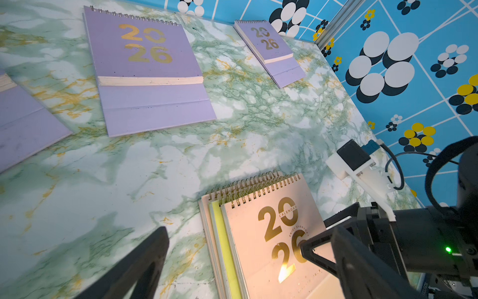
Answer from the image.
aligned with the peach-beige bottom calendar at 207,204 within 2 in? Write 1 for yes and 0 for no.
0

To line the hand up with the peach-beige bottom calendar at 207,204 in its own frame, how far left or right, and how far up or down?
left 2.1 in, then down 3.3 in

